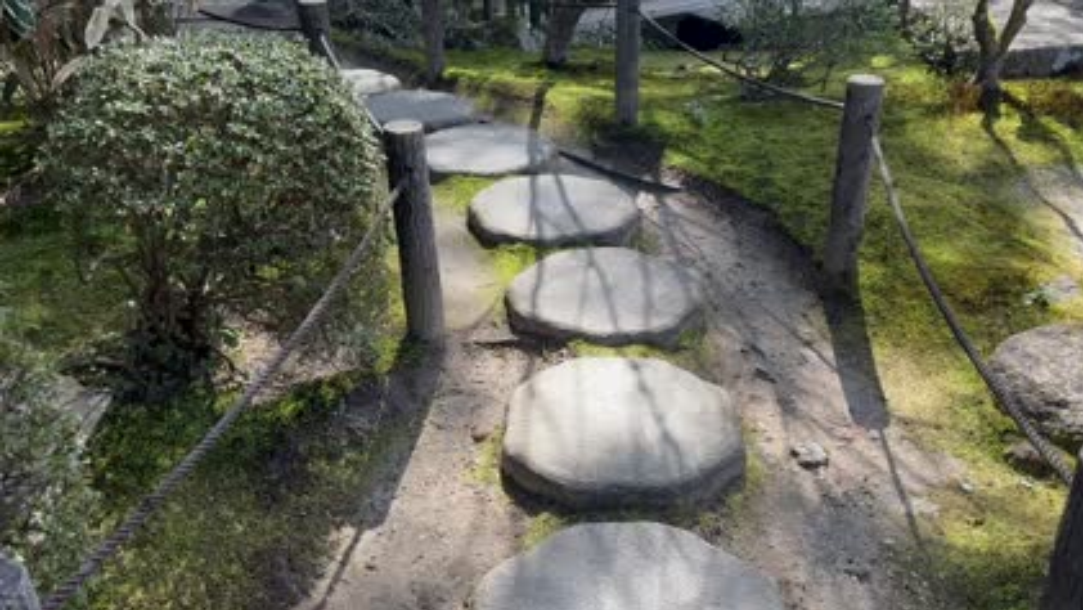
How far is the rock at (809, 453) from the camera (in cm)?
404.3
